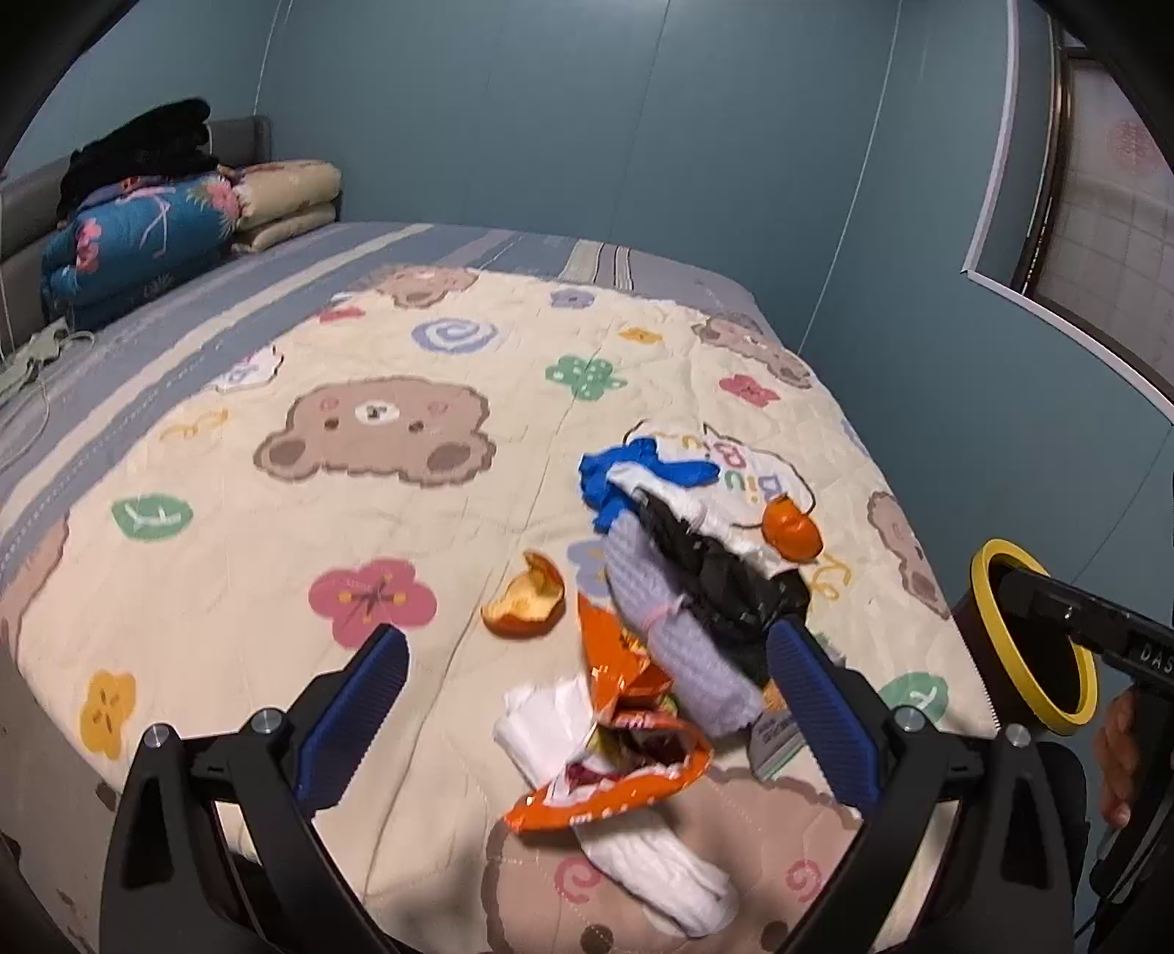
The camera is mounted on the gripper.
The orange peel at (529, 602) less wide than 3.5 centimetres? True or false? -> False
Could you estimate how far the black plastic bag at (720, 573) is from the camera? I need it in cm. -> 23.0 centimetres
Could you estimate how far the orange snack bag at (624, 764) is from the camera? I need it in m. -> 0.166 metres
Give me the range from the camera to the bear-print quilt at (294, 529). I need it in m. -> 0.284 metres
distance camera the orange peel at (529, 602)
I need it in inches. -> 10.9 inches
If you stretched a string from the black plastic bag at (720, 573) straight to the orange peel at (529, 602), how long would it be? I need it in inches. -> 4.7 inches
